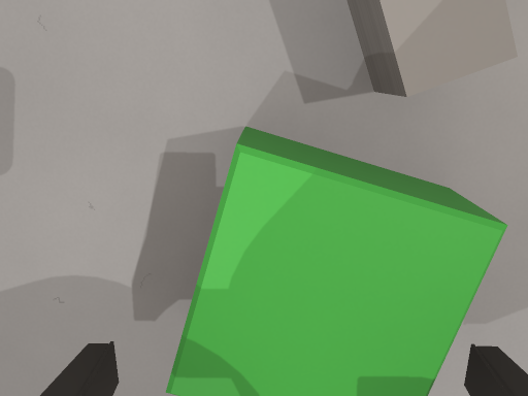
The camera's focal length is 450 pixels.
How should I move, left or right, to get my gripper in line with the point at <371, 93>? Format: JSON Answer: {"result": "right"}
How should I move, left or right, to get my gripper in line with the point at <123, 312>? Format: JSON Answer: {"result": "left"}
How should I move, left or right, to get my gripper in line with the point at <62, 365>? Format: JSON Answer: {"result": "left"}
